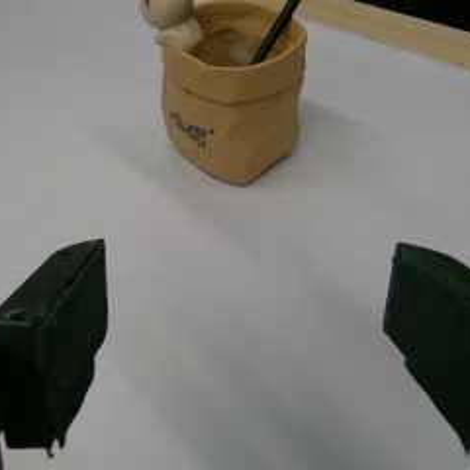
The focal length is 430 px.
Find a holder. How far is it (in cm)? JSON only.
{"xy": [235, 93], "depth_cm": 20.6}
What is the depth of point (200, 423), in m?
0.173
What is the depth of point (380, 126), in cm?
27.8
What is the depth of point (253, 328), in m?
0.197
